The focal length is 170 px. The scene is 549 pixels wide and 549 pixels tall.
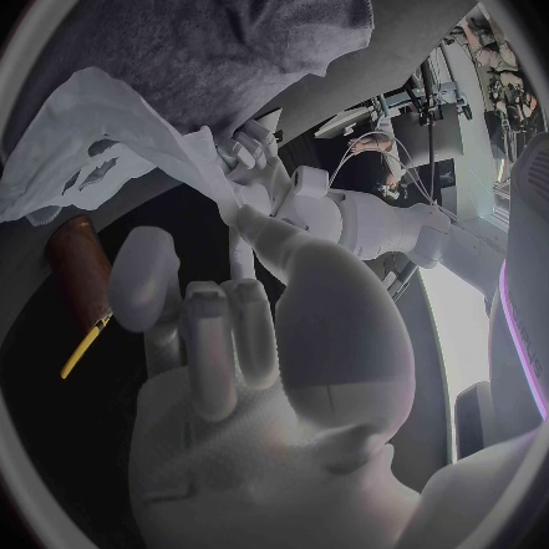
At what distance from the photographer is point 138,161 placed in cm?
15.0

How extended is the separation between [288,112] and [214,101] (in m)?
0.232

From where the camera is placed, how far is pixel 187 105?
0.417 ft

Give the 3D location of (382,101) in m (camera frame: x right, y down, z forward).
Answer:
(0.699, -0.879, 0.712)

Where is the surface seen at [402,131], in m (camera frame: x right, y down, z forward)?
(0.871, -0.764, 0.770)

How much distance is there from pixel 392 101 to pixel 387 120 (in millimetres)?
124

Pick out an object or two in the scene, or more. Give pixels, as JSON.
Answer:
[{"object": "mask", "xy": [100, 143]}, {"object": "holder", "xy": [84, 273]}]

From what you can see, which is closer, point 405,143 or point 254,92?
point 254,92

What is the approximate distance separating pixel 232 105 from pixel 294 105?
0.177 metres

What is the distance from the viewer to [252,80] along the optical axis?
14.5cm

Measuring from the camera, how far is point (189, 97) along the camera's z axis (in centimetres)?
11.9

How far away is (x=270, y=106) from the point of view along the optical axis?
0.810 ft

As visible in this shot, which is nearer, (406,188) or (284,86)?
(284,86)

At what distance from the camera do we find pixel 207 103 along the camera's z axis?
0.147 metres

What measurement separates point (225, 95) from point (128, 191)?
0.662 ft

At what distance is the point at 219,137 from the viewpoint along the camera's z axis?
0.254 meters

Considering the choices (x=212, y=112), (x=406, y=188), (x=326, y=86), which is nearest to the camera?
(x=212, y=112)

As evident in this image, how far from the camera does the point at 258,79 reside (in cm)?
14.8
